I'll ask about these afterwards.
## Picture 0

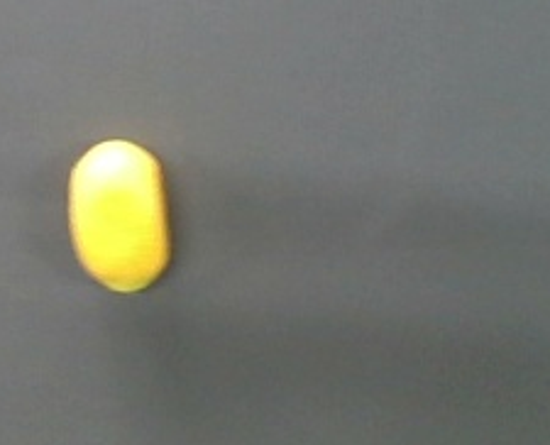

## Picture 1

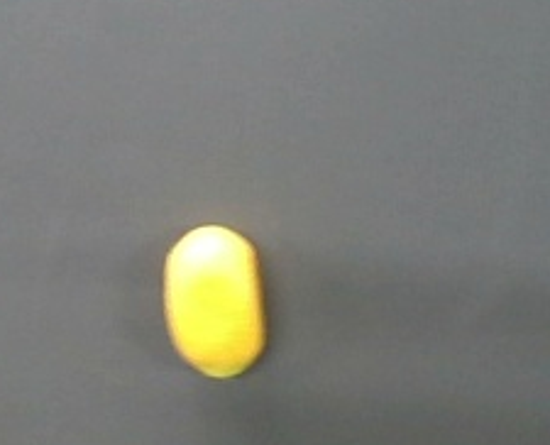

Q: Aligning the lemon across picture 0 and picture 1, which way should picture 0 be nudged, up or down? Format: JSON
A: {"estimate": "down"}
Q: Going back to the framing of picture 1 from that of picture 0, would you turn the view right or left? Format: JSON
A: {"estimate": "left"}
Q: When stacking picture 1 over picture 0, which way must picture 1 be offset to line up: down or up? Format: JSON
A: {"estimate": "up"}
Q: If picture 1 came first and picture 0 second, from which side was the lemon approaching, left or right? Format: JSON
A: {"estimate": "right"}
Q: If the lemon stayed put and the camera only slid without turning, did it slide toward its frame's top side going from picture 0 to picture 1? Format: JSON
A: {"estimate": "yes"}
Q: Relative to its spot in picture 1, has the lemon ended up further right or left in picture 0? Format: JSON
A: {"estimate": "left"}
